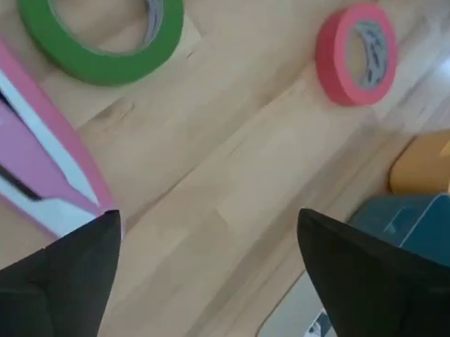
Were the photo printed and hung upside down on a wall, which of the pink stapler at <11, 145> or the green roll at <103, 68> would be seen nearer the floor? the green roll
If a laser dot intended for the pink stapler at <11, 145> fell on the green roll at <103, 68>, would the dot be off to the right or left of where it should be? right
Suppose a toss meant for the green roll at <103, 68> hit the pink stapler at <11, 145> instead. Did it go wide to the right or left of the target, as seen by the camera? left
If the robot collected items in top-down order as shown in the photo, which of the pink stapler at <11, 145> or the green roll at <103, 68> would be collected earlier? the green roll
